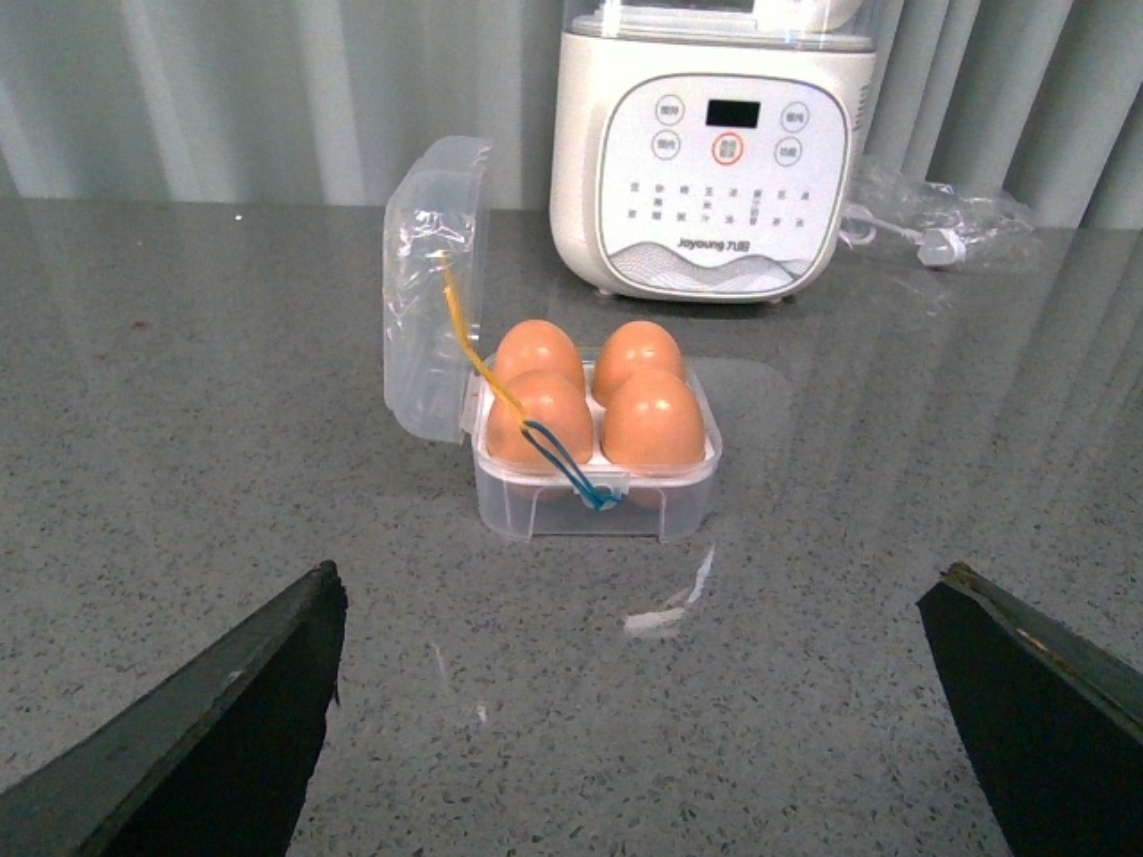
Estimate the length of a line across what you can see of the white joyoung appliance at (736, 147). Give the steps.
True size ≈ 18.7 cm
Edges: (556, 135), (852, 155)
Size in the image = √((852 − 556)² + (155 − 135)²) = 297 px
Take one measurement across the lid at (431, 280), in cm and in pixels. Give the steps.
True size ≈ 11.0 cm
Edges: (422, 438), (440, 140)
Size in the image = √((440 − 422)² + (438 − 140)²) = 299 px
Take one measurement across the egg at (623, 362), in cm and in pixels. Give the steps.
True size ≈ 3.8 cm
Edges: (595, 373), (675, 343)
Size in the image = √((675 − 595)² + (373 − 343)²) = 85 px
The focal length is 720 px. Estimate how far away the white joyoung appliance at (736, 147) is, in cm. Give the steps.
Depth = focal length × true size / size in the image = 720 × 18.7 / 297 = 45.3 cm
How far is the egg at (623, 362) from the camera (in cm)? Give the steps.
Depth = focal length × true size / size in the image = 720 × 3.8 / 85 = 32.2 cm
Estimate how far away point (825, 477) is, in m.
0.339
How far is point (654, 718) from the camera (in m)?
0.222
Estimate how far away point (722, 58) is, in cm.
40.2
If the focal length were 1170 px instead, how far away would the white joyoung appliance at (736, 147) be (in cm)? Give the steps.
Depth = focal length × true size / size in the image = 1170 × 18.7 / 297 = 73.7 cm
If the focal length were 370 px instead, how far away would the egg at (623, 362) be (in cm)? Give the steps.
Depth = focal length × true size / size in the image = 370 × 3.8 / 85 = 16.5 cm
